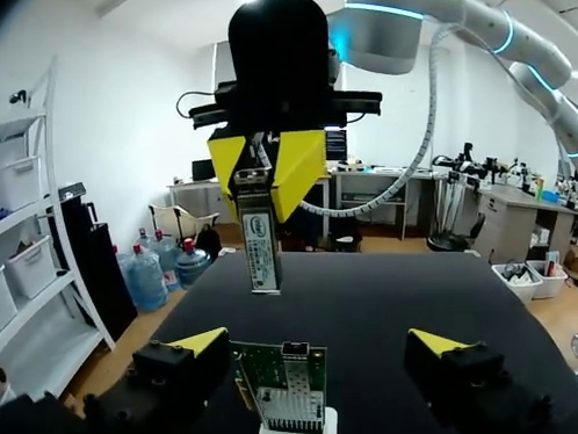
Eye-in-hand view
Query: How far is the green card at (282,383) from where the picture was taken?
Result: 0.14 m
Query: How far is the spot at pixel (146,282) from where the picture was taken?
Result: 1.49 m
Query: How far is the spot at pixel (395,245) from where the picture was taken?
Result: 2.37 m
